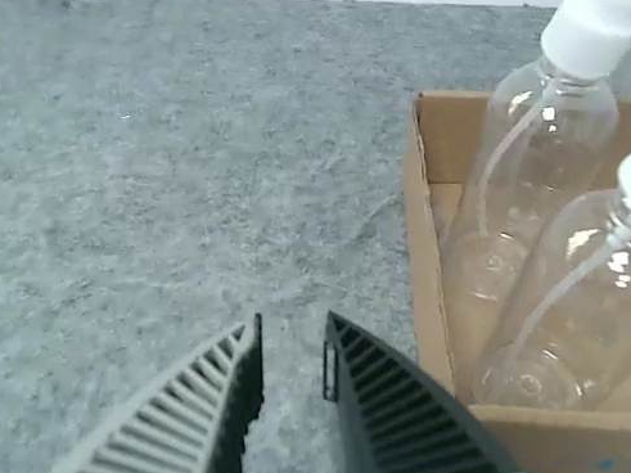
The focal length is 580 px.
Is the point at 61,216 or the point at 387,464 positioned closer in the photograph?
the point at 387,464

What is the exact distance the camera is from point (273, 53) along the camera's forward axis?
30.9 cm

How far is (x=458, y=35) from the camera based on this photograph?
0.336 metres

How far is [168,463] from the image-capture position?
87mm

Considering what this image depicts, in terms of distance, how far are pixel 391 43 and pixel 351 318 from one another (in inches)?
7.15

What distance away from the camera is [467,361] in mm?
211

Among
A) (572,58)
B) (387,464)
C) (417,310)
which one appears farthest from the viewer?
(417,310)

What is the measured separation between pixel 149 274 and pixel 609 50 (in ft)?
0.565

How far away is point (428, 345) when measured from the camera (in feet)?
0.602

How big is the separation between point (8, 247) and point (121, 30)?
0.473 feet

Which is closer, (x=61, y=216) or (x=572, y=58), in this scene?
(x=572, y=58)

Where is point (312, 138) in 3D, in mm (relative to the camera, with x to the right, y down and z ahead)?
(-1, -46, 273)

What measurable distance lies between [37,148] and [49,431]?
13.4 centimetres

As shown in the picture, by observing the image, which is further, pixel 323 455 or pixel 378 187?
pixel 378 187

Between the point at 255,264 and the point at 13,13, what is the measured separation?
0.732 feet

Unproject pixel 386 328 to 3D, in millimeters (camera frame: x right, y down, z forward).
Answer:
(26, 34, 215)

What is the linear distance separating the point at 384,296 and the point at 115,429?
0.472ft

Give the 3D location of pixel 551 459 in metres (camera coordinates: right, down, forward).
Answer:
(0.067, 0.063, 0.163)

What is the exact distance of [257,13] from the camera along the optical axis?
332 mm

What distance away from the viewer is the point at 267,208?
0.803 feet

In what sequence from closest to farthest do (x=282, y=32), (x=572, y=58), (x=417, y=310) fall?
1. (x=572, y=58)
2. (x=417, y=310)
3. (x=282, y=32)

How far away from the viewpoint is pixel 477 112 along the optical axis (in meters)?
0.246

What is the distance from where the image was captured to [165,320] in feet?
0.706
